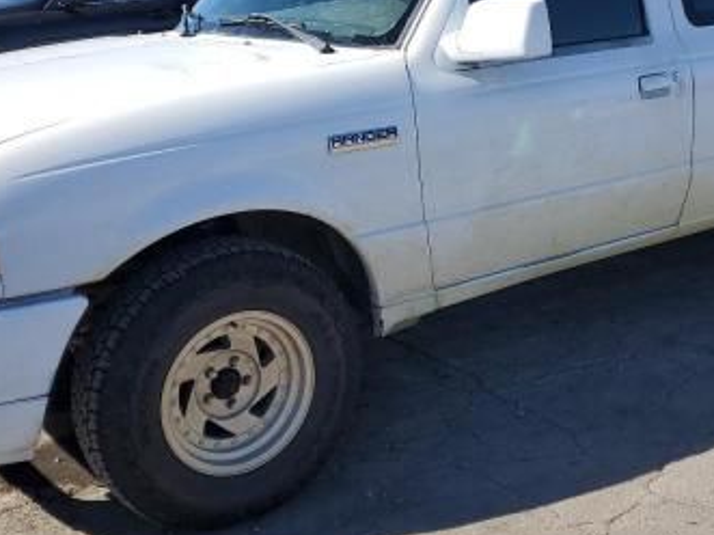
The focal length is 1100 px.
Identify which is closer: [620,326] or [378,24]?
[378,24]

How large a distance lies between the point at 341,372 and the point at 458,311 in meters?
1.74

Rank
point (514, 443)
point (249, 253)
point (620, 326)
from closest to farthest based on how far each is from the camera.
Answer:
point (249, 253), point (514, 443), point (620, 326)

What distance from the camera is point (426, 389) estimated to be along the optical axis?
14.3 feet

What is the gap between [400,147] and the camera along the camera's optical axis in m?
3.47

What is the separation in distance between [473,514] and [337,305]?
77cm

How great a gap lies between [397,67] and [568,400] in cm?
149

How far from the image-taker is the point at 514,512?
3.42m

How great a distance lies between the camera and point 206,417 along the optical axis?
133 inches

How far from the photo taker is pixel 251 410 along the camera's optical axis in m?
3.46

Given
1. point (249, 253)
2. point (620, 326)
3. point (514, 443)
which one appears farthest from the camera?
point (620, 326)

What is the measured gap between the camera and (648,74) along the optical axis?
4055 millimetres

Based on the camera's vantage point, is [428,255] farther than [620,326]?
No

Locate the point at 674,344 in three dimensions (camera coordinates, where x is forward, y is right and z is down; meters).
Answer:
(4.67, 1.36, 0.33)

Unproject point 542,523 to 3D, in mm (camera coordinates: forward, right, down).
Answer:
(3355, 563, 770)

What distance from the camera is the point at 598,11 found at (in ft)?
13.2

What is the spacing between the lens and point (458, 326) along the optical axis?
4.97 m

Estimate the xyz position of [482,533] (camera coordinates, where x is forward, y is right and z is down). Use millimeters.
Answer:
(3315, 374, 789)

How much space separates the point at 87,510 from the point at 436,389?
1406 millimetres

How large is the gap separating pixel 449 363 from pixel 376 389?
37cm

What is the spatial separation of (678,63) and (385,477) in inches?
76.0

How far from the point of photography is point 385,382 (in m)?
4.43
